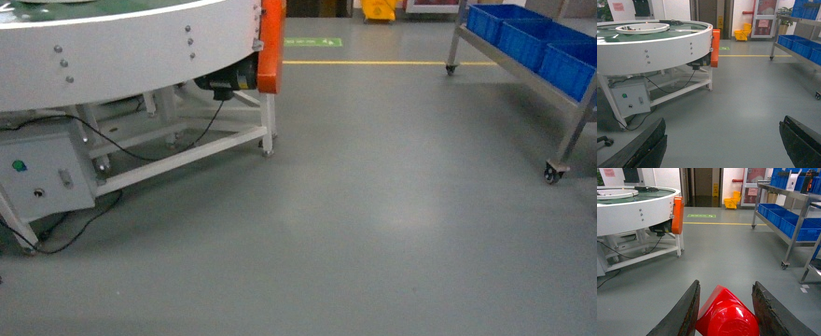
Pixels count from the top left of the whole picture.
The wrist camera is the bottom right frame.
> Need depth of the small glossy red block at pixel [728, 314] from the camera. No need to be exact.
7 cm
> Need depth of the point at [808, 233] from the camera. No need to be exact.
163 cm
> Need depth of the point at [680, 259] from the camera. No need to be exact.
203 cm
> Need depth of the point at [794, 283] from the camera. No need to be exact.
162 cm
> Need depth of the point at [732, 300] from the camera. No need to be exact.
9 cm
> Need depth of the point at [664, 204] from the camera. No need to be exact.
148 cm
